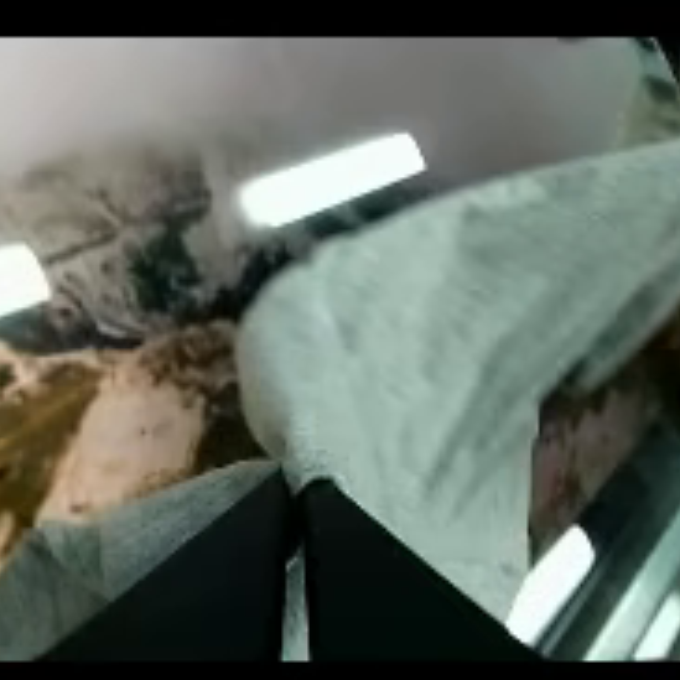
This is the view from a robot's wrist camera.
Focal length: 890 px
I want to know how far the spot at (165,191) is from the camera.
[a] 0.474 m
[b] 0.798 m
a
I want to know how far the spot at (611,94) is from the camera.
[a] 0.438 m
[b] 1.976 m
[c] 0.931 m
c
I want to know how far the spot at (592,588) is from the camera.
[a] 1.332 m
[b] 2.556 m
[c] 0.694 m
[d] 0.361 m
c
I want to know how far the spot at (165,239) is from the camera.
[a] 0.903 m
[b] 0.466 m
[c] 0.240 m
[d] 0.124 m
b
